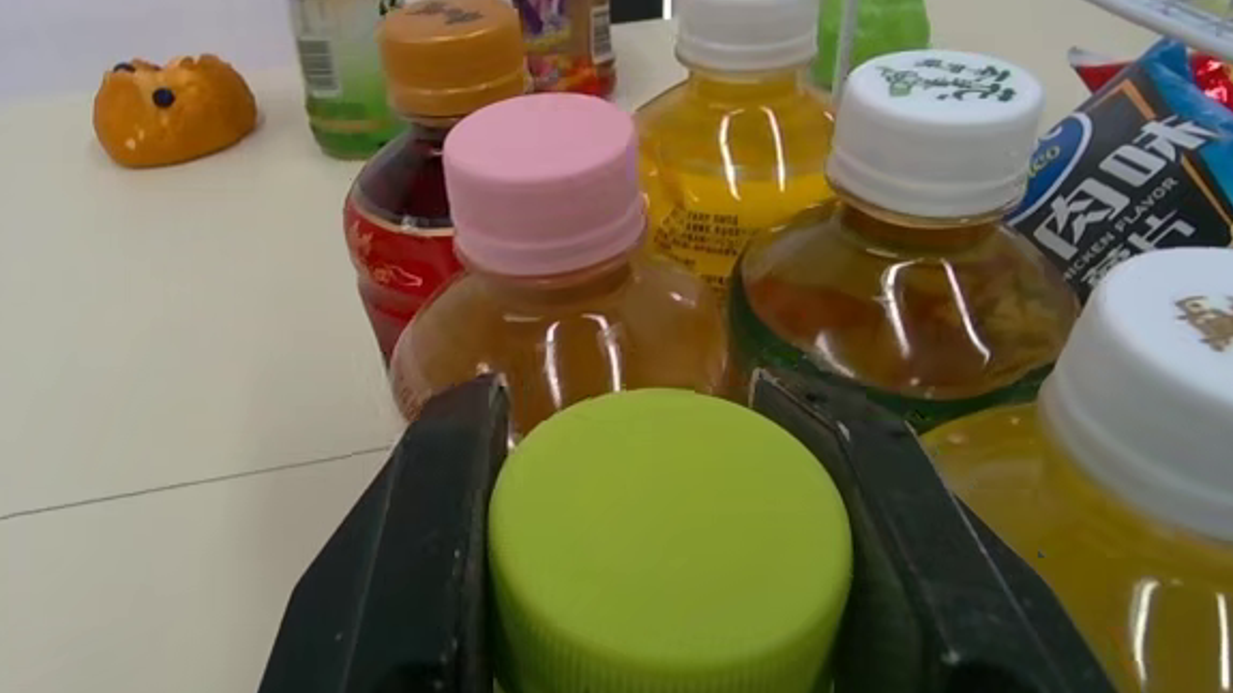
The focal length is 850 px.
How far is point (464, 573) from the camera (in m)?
0.06
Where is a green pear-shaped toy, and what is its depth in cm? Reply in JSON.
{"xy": [893, 22], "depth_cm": 47.2}
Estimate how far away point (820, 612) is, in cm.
6.4
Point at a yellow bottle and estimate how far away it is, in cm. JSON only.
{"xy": [1107, 479], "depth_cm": 8.7}
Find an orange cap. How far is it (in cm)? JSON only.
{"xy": [451, 48], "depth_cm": 16.7}
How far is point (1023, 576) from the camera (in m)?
0.06
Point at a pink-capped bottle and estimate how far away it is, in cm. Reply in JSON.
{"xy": [560, 305], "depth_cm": 13.4}
